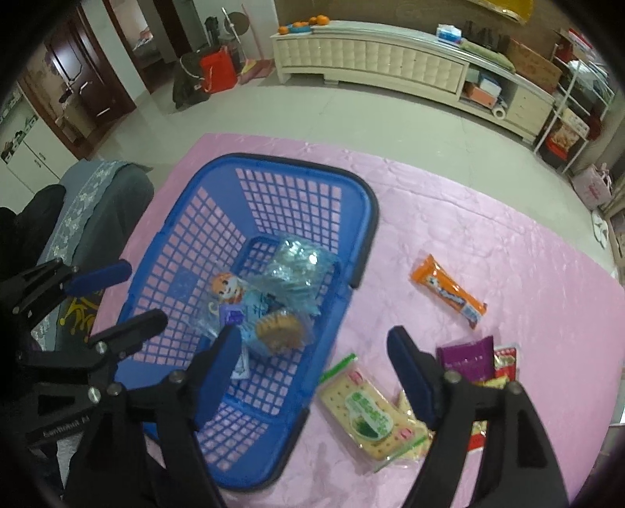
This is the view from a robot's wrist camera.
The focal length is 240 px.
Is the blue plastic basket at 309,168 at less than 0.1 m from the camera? no
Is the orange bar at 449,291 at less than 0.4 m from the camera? yes
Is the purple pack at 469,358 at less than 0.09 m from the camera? no
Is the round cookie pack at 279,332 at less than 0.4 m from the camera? yes
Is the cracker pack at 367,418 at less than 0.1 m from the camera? no
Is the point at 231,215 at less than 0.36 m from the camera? yes
